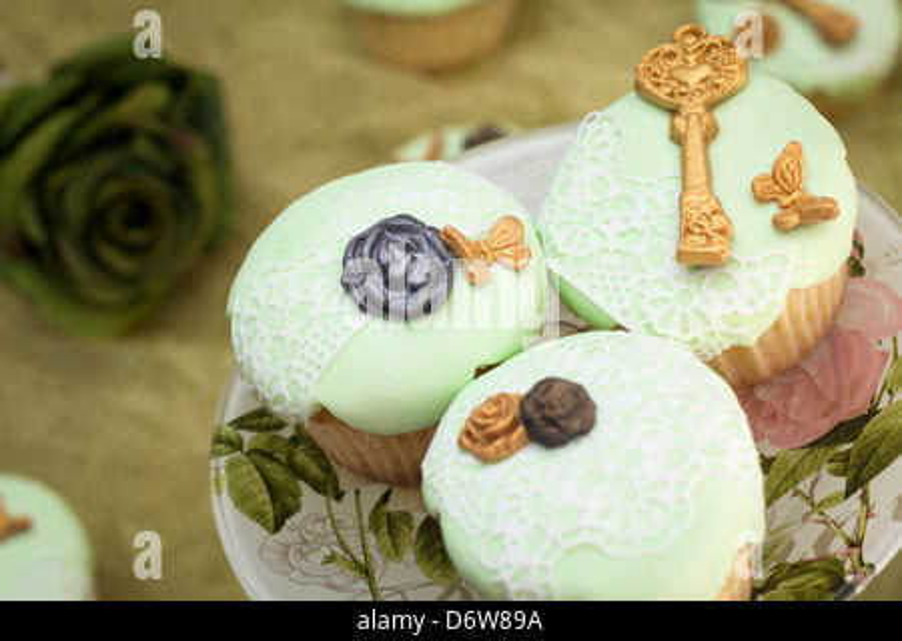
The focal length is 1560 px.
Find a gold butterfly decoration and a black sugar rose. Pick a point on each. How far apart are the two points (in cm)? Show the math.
Gold butterfly decoration: at (792, 191), depth ~ 32.5 cm
Black sugar rose: at (397, 269), depth ~ 32.3 cm
Difference across the image ~ 8.4 cm
Depth difference = 32.5 - 32.3 = 0.2 cm
Straight-line distance = sqrt(difference across the image**2 + depth difference**2) = sqrt(8.4**2 + 0.2**2) = 8.4 cm
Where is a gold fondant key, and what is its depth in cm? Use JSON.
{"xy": [694, 129], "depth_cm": 33.4}
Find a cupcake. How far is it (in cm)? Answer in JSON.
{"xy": [706, 213], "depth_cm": 32.1}
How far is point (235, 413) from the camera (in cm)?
36.8
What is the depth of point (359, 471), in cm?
35.8
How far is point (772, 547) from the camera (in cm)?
31.3
